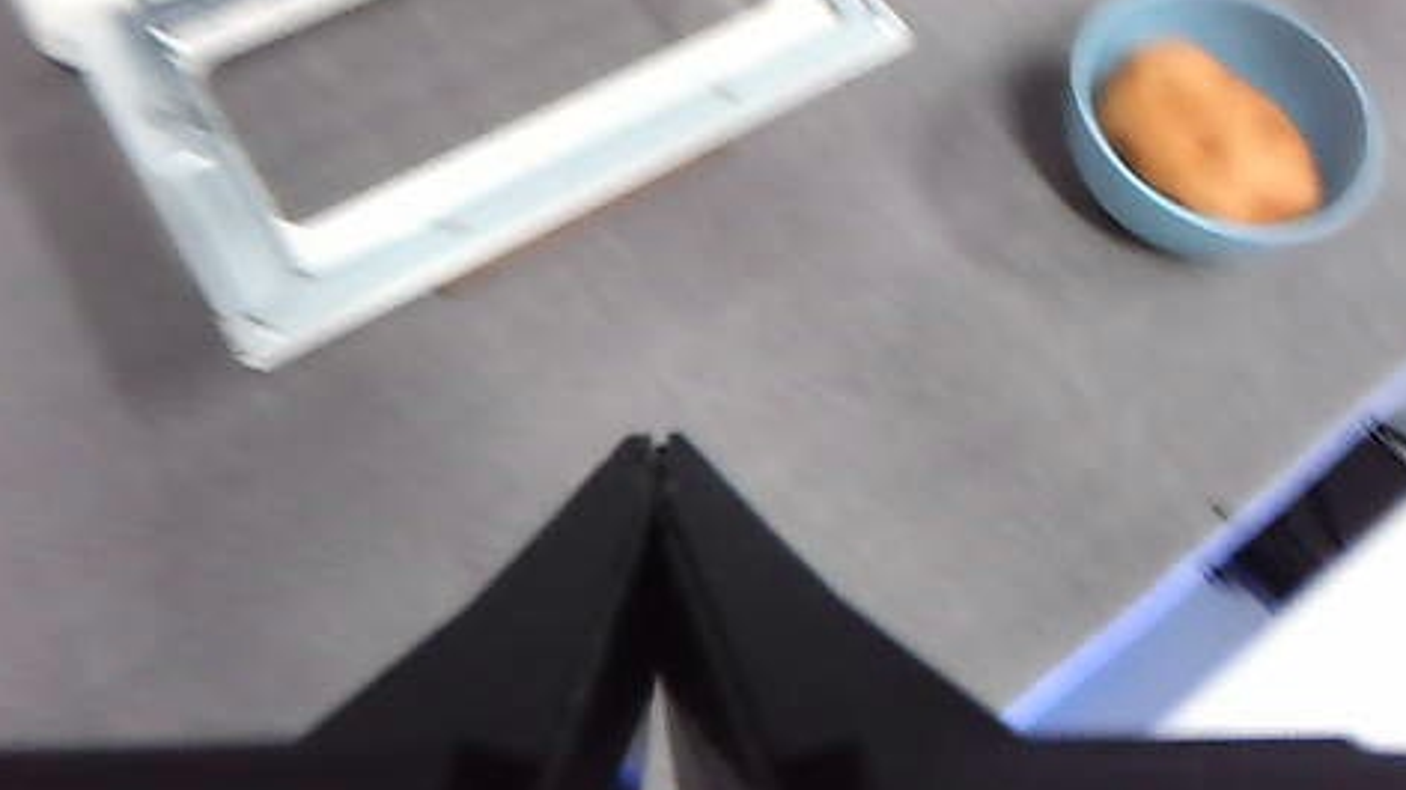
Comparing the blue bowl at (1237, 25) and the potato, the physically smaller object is the potato.
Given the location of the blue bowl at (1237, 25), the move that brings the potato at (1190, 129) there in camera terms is 3.8cm right, 4.7cm up and 4.5cm forward.
